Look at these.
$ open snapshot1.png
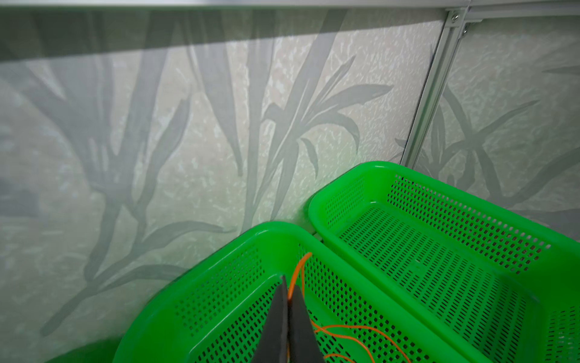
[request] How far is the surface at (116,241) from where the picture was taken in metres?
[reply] 0.216 m
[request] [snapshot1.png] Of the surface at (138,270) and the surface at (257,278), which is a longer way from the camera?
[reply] The surface at (257,278)
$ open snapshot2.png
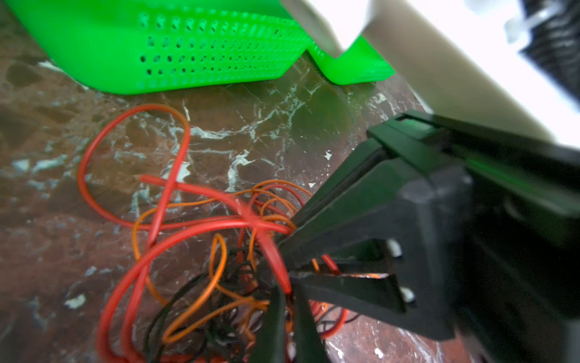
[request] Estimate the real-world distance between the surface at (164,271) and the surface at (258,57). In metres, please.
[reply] 0.164 m
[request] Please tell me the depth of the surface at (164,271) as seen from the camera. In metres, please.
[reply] 0.118 m
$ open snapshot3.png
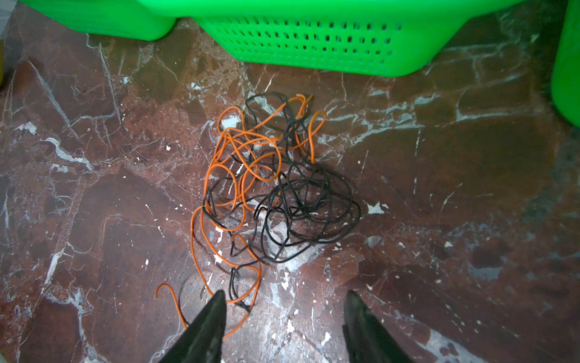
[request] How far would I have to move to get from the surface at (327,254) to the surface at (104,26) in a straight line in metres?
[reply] 0.349 m
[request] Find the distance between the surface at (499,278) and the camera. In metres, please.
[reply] 0.134 m
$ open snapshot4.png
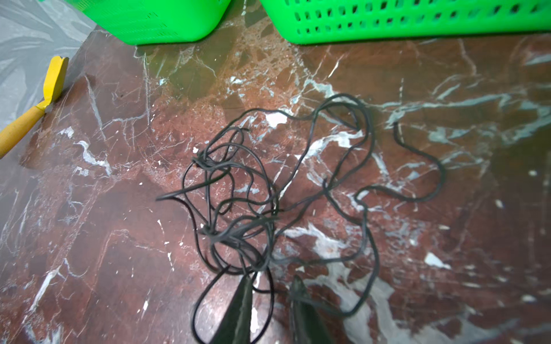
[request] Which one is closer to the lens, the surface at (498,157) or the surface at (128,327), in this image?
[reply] The surface at (498,157)
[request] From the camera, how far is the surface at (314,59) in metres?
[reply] 0.154 m
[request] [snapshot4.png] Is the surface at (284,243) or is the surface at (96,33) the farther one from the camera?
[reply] The surface at (96,33)
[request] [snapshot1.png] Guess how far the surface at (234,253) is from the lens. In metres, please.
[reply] 0.309 m
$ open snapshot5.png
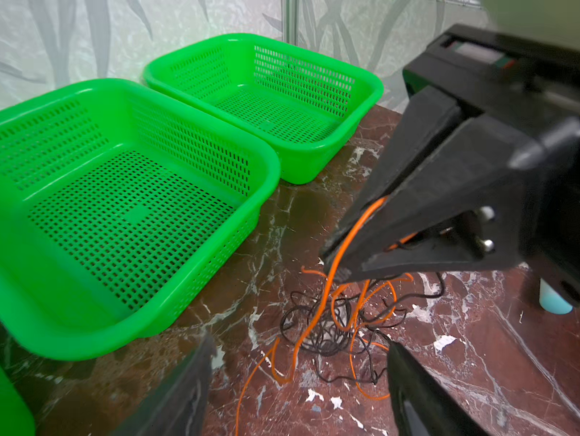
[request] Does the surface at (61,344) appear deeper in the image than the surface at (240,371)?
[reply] No
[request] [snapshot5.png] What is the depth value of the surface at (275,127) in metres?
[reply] 0.489 m
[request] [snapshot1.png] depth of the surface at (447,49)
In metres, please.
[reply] 0.440 m
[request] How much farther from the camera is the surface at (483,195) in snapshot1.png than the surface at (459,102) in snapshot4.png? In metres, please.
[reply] 0.407 m
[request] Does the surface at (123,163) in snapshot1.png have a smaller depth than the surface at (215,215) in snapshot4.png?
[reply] No
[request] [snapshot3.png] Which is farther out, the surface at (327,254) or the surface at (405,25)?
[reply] The surface at (327,254)
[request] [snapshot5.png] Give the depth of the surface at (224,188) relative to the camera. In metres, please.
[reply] 0.379 m
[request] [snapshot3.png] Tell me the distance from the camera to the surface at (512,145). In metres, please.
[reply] 0.144 m
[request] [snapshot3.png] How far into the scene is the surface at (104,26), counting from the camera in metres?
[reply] 0.246 m
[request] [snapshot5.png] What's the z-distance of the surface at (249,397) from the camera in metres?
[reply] 0.234 m
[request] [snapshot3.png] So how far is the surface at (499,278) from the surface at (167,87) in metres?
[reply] 0.342 m
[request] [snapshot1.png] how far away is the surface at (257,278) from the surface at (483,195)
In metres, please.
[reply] 0.581 m
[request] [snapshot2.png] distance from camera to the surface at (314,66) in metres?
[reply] 0.304 m
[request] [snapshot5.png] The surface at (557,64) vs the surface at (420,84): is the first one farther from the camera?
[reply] No
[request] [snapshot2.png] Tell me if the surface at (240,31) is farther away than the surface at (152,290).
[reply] Yes
